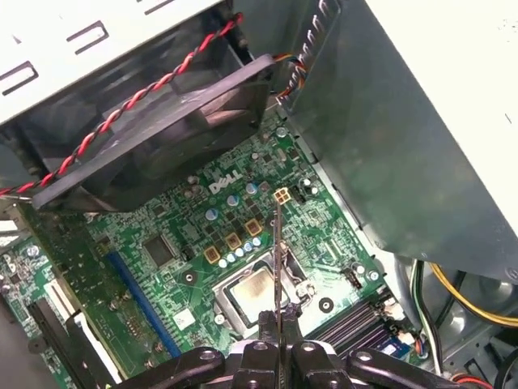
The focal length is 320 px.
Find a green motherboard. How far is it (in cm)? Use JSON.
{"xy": [195, 247], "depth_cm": 24.2}
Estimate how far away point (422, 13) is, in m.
0.111
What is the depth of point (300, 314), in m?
0.238
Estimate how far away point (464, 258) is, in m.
0.148
